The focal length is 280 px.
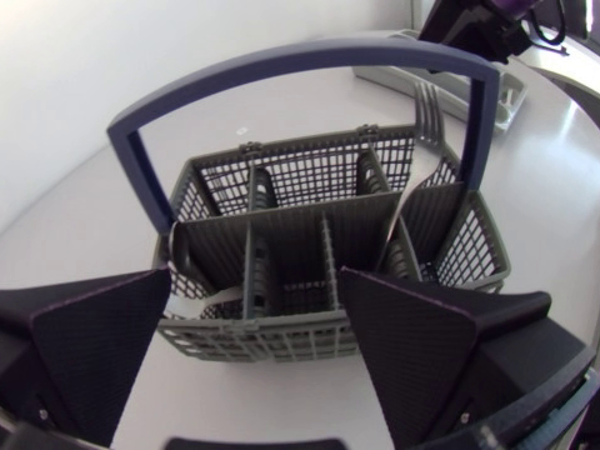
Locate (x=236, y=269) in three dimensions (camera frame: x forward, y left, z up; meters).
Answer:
(0.227, 0.051, -0.037)

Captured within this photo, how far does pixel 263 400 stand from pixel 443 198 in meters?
0.21

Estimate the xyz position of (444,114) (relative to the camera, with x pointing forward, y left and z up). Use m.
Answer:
(0.422, -0.259, 0.183)

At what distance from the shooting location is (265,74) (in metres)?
0.10

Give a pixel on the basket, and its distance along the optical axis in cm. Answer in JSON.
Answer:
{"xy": [291, 238], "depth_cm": 20.1}

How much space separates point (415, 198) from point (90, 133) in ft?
2.11

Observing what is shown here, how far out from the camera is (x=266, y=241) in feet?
0.66

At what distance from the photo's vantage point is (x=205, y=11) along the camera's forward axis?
20.01 inches

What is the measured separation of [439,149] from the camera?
0.517 ft

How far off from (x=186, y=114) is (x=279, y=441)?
0.59 metres

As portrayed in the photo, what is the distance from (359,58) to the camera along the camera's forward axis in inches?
3.93

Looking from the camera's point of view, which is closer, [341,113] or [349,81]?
[341,113]

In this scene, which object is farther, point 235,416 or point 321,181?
point 321,181

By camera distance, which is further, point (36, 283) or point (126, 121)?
point (36, 283)

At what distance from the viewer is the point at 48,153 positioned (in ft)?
1.38

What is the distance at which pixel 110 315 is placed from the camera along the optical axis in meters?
0.06

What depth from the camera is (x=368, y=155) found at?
0.23 m

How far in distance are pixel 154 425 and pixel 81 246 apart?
293 millimetres
